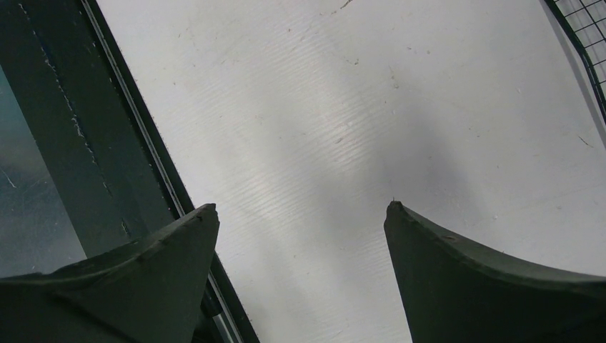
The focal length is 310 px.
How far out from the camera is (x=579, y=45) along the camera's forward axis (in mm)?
245

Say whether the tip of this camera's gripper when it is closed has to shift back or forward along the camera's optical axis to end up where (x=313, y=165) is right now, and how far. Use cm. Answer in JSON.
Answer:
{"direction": "forward", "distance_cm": 14.9}

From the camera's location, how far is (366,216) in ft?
0.954

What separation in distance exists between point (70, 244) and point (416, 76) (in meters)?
0.430

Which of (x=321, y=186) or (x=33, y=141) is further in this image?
(x=33, y=141)

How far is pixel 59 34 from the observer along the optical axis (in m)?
0.349

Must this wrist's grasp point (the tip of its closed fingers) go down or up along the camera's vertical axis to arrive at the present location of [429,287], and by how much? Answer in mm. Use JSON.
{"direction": "down", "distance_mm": 19}

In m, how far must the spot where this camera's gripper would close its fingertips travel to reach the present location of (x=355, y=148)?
0.154

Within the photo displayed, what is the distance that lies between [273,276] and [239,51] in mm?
230

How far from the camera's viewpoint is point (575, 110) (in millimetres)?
250

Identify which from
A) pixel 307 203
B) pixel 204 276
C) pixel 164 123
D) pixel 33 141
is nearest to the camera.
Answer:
pixel 204 276

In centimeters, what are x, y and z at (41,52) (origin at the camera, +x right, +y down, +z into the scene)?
(-30.4, -14.2, 35.5)

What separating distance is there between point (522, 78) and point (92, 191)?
450mm

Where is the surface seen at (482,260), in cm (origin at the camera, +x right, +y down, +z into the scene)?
(4.6, 2.2, 7.9)

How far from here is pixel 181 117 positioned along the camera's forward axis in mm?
323

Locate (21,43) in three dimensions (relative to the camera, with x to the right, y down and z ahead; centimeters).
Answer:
(-33.1, -15.3, 36.0)

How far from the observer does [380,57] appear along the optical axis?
278mm

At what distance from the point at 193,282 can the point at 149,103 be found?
0.896ft

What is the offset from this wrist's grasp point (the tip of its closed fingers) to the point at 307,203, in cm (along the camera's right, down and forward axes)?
(0.5, 1.0, 15.2)

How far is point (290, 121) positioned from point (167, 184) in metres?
0.155

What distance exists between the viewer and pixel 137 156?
338mm

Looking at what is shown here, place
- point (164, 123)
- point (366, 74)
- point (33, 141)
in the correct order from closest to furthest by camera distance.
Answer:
point (366, 74) → point (164, 123) → point (33, 141)

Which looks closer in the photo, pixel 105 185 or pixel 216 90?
pixel 216 90

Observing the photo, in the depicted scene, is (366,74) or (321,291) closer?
(366,74)

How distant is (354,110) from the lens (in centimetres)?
28.6

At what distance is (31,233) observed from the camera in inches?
14.99

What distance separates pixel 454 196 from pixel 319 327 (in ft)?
0.601
